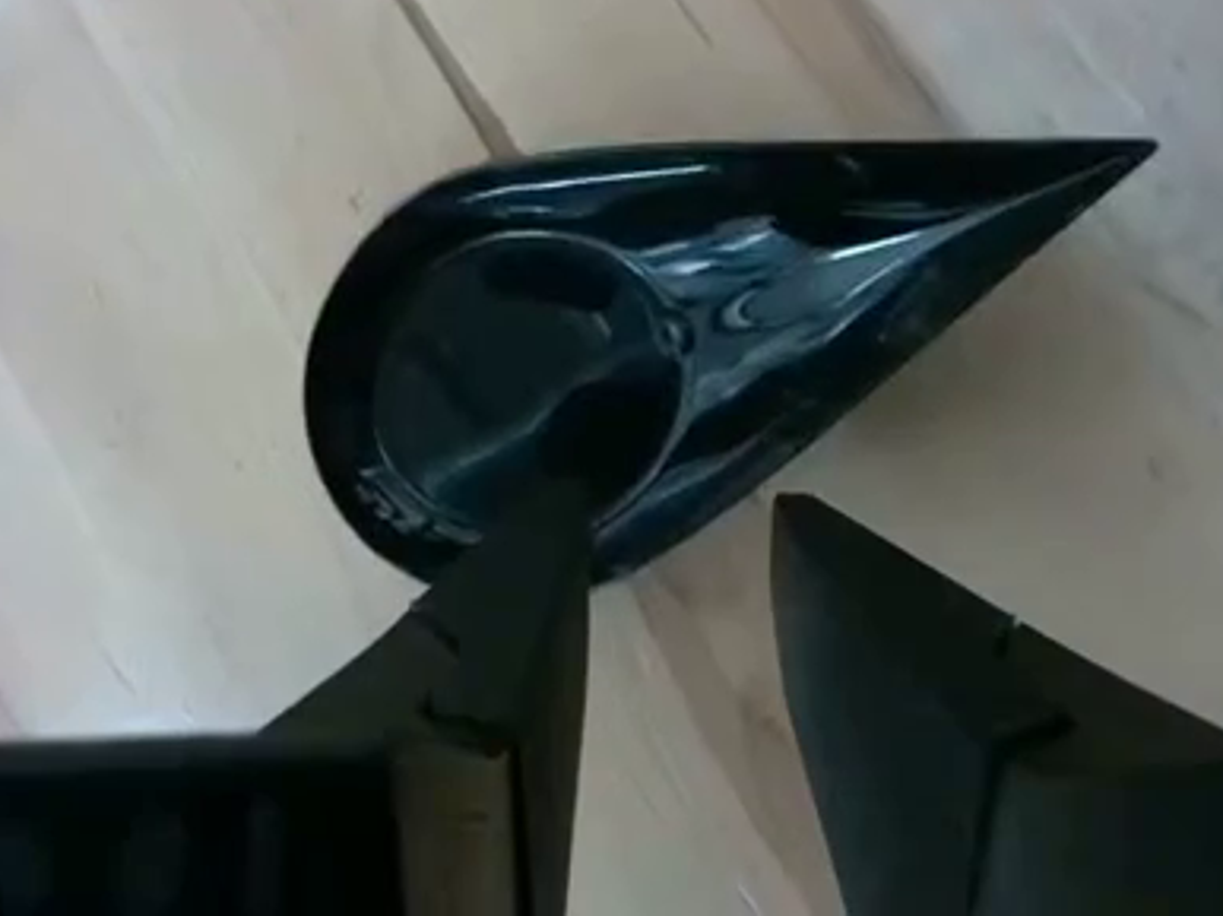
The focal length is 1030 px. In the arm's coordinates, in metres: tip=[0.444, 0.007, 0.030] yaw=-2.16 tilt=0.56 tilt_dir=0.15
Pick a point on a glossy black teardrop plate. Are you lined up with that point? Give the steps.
Glossy black teardrop plate: pixel (651, 315)
Where the gripper would land: (690, 533)
Gap right in the picture ~ -0.003 m
Gap up in the picture ~ 0.024 m
Picture right, in the arm's axes = (cos(yaw), sin(yaw)) = (cos(-2.16), sin(-2.16)) = (-0.556, -0.831)
Picture up, in the arm's axes = (-sin(yaw), cos(yaw)) = (0.831, -0.556)
Move = gap right * picture right + gap up * picture up = -0.003 * (-0.556, -0.831) + 0.024 * (0.831, -0.556) = (0.022, -0.011) m
New position = tip + move = (0.444, 0.007) + (0.022, -0.011) = (0.466, -0.004) m
Distance to move = sqrt(0.022**2 + (-0.011)**2) = 0.025 m
Lined up (within 0.02 m)? 0.025 >= 0.02, so no
